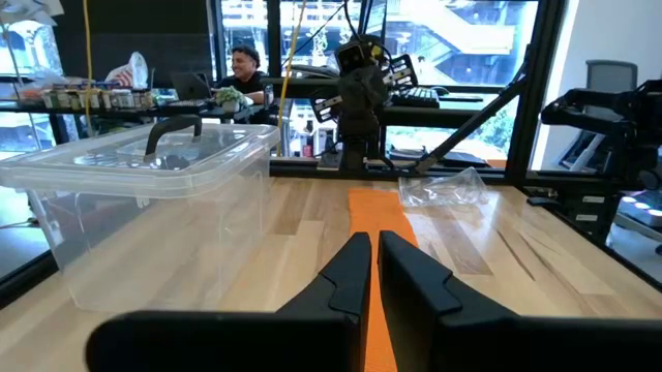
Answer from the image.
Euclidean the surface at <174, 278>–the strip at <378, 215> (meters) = 0.3
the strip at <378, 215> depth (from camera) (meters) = 0.5
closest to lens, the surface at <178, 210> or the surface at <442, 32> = surface at <178, 210>
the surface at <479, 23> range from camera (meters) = 2.8
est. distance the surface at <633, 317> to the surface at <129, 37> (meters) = 3.7
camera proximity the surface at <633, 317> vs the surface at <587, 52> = surface at <633, 317>
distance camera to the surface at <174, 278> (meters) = 0.3
